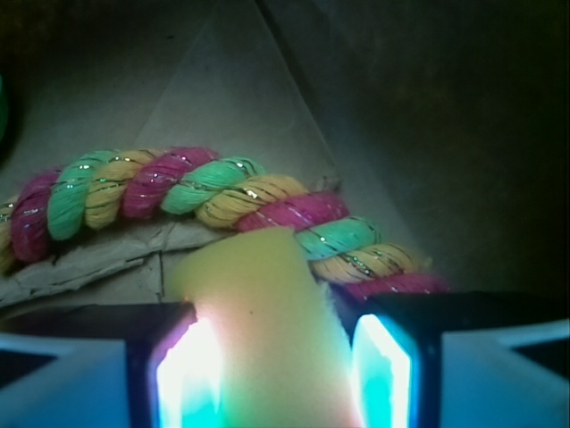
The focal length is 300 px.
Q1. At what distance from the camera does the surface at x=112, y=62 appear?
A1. In this image, the depth of the surface at x=112, y=62 is roughly 84 millimetres.

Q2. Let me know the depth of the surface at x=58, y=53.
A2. The estimated depth of the surface at x=58, y=53 from the camera is 84 millimetres.

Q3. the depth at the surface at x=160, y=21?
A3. The surface at x=160, y=21 is at a depth of 87 millimetres.

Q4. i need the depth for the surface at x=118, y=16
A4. The surface at x=118, y=16 sits 88 millimetres from the camera.

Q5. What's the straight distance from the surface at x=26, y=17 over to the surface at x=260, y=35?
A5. distance from the surface at x=26, y=17 to the surface at x=260, y=35 is roughly 83 millimetres

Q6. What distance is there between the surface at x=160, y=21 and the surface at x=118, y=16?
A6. The direct distance between the surface at x=160, y=21 and the surface at x=118, y=16 works out to 15 millimetres.

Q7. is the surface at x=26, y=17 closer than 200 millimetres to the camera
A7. Yes

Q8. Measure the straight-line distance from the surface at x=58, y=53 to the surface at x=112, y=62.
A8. The estimated distance from the surface at x=112, y=62 to the surface at x=58, y=53 is 20 millimetres.

